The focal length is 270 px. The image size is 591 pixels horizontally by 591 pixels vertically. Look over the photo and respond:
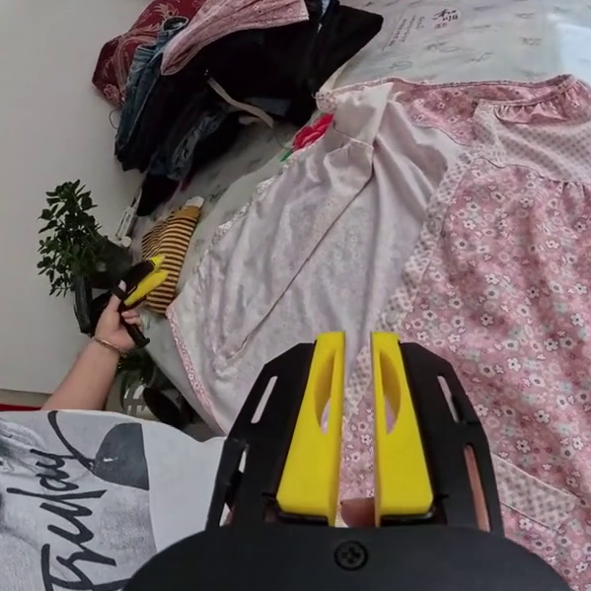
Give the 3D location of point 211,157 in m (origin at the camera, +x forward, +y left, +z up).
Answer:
(0.791, 0.261, 0.421)

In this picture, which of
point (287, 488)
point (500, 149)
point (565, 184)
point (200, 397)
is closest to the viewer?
point (287, 488)

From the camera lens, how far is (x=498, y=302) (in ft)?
0.677

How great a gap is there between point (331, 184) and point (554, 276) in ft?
1.006

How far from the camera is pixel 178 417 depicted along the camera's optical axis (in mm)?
1279

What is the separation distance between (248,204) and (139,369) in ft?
4.032

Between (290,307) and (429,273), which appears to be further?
(290,307)

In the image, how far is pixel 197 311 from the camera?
571mm

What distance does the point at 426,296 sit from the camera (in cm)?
25.5

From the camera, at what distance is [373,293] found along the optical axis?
0.982ft

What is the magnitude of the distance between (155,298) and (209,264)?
218 mm

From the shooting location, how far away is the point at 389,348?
9.9 cm

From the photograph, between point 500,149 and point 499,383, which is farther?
point 500,149

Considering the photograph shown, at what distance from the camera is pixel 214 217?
663 mm

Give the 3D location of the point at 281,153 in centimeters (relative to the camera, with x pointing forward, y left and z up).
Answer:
(55.9, 3.6, 30.1)

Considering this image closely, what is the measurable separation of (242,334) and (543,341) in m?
0.399

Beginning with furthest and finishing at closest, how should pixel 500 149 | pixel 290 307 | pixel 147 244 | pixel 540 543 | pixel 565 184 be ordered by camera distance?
pixel 147 244, pixel 290 307, pixel 500 149, pixel 565 184, pixel 540 543

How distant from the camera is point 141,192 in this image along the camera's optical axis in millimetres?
1082

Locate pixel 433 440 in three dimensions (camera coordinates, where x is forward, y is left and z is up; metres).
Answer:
(0.060, -0.036, -0.038)

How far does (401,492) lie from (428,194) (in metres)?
0.311

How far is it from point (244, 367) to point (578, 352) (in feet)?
1.368

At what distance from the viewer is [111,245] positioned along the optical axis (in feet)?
3.221

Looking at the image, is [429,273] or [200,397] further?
[200,397]
